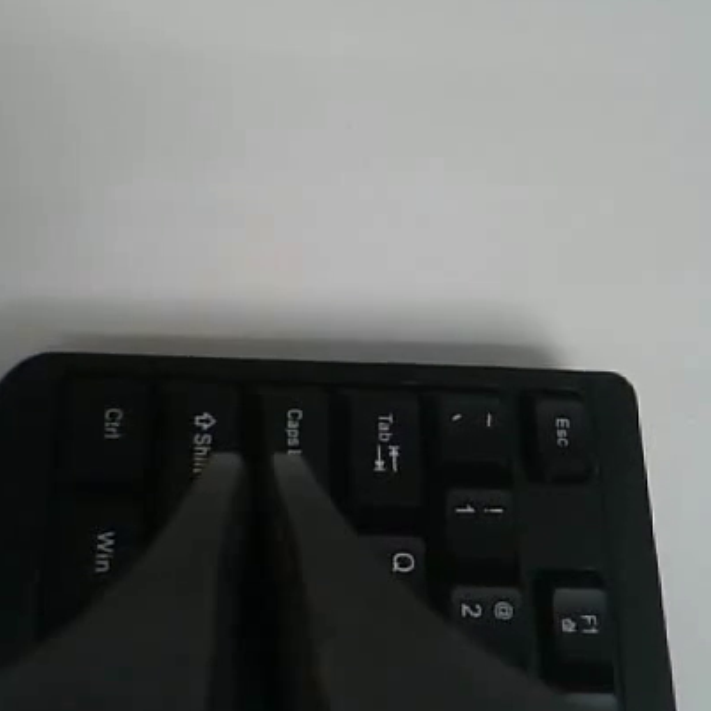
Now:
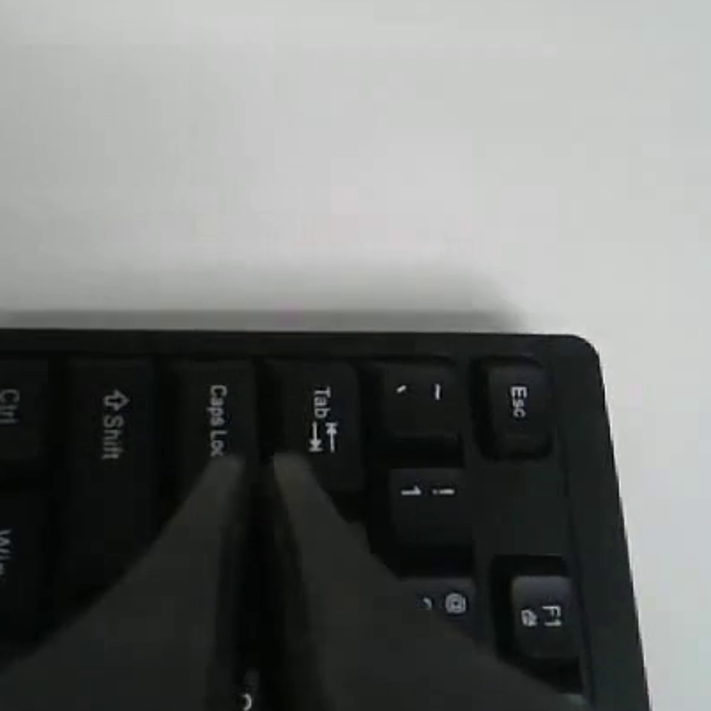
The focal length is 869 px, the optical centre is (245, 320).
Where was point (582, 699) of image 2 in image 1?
[613, 698]
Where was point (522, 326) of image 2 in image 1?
[565, 362]
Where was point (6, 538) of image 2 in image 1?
[110, 539]
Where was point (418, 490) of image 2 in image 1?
[471, 509]
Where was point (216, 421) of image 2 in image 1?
[292, 442]
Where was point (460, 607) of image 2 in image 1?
[508, 614]
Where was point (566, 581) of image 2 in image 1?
[602, 593]
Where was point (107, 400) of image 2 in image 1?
[197, 420]
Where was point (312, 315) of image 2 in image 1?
[373, 346]
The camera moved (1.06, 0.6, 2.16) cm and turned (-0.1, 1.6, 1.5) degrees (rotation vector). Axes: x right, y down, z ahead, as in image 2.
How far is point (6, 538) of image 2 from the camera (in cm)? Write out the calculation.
In image 1: (110, 539)
Lens distortion: small
With the camera's turn undone = (110, 539) rotated by (0.1, -1.6, -1.5) degrees = (91, 542)
Shift in x = 91 - 6 = 85 px
Pixels from centre = 91 - 245 = -154 px
Depth = (focal length * move right - pixels from centre * move ahead) / shift = (869 * 1.06 - (-154) * 2.16) / 85 = (921.14 - (-332.64)) / 85 = 1253.78 / 85 = 14.8 cm
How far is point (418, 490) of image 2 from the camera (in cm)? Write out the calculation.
In image 1: (471, 509)
Lens distortion: small
With the camera's turn undone = (471, 509) rotated by (0.1, -1.6, -1.5) degrees = (450, 500)
Shift in x = 450 - 418 = 32 px
Pixels from centre = 450 - 245 = 205 px
Depth = (focal length * move right - pixels from centre * move ahead) / shift = (869 * 1.06 - 205 * 2.16) / 32 = (921.14 - 442.8) / 32 = 478.34 / 32 = 14.9 cm
